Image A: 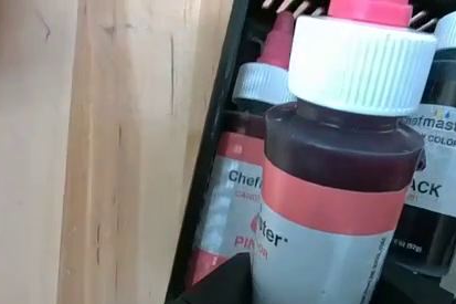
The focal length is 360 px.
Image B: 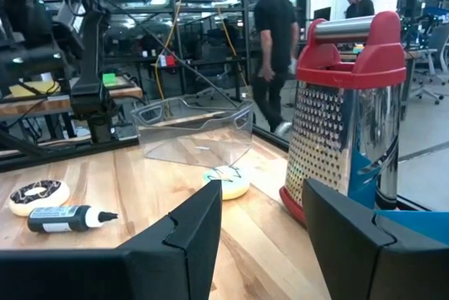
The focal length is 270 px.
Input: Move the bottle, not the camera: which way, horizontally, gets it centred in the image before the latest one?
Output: left
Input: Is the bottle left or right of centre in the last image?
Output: left
